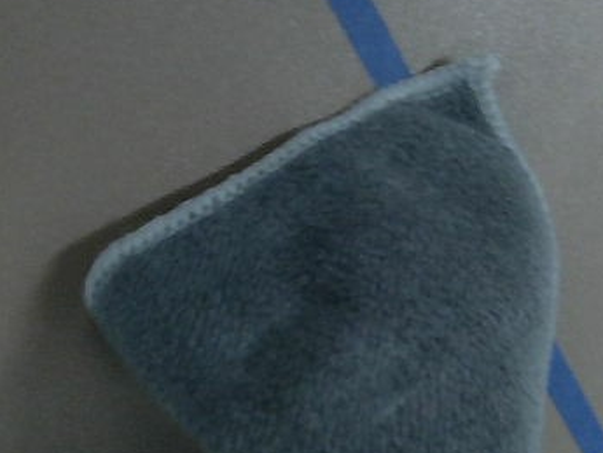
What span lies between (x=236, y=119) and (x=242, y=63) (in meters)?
0.01

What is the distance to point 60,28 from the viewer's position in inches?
6.95

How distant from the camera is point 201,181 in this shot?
0.19 m

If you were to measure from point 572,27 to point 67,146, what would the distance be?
0.443 ft

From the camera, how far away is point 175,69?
7.30 inches

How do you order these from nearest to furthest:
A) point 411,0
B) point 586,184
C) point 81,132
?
point 81,132
point 411,0
point 586,184

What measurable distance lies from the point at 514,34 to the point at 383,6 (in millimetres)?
39

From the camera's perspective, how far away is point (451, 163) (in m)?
0.20

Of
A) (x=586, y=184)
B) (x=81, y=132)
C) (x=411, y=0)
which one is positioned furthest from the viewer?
(x=586, y=184)

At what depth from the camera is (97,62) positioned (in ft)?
0.59

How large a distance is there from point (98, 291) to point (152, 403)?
0.03 metres

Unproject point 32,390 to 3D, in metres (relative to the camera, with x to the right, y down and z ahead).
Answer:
(-0.060, 0.037, 0.185)

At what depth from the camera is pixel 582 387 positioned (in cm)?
23.9

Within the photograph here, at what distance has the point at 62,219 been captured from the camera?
182 millimetres

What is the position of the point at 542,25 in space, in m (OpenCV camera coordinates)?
(0.064, -0.054, 0.216)

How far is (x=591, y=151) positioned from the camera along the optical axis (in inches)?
8.95

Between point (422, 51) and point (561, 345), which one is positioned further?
point (561, 345)

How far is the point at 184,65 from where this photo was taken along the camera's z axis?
0.610 ft

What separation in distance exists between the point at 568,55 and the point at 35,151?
0.458ft

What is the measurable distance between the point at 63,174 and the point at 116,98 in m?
0.02

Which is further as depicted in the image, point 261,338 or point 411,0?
point 411,0

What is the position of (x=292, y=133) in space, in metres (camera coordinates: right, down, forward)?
(-0.002, -0.022, 0.197)

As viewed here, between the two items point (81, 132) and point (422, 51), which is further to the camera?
point (422, 51)
